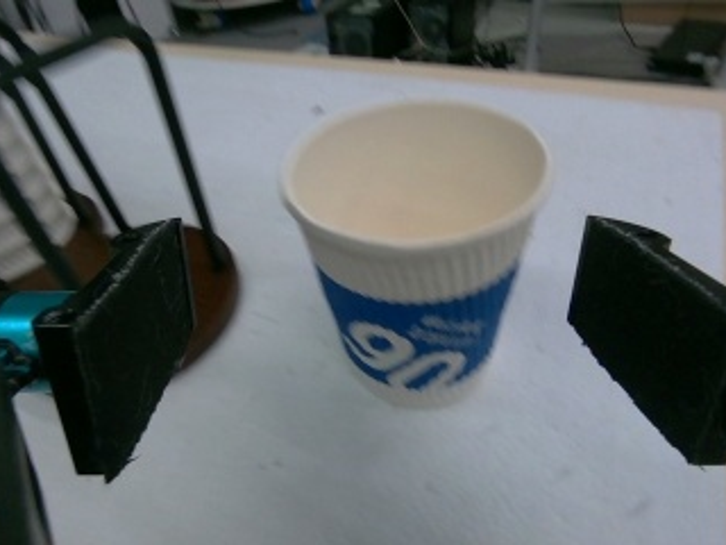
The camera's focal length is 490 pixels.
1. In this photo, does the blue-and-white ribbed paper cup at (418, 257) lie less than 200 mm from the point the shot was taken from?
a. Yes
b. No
a
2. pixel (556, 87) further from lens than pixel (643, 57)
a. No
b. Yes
a
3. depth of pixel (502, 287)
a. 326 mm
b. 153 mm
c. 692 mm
b
